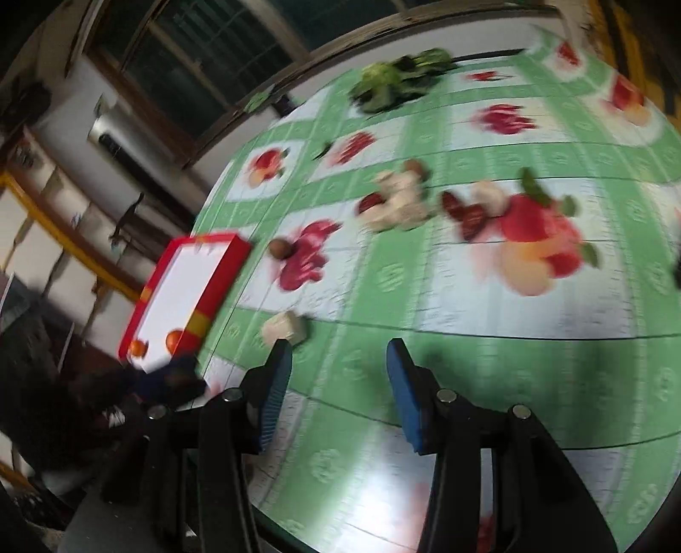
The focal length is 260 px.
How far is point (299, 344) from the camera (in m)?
0.191
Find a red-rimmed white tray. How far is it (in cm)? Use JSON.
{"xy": [181, 300], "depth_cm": 34.6}
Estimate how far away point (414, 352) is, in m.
0.142
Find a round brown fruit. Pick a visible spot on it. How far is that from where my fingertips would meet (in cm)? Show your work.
Where the fingertips would meet: pixel (339, 352), depth ≈ 12.9 cm
Round brown fruit: pixel (374, 198), depth ≈ 22.0 cm
Ahead = object depth − fingertip depth = 22.0 − 12.9 = 9.1 cm
Right of the fingertips ≈ 3.1 cm
Down from the fingertips ≈ -10.7 cm
Total distance = √(ahead² + right² + down²) = √(9.1² + 3.1² + (-10.7)²) = 14.4 cm
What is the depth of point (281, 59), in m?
1.129
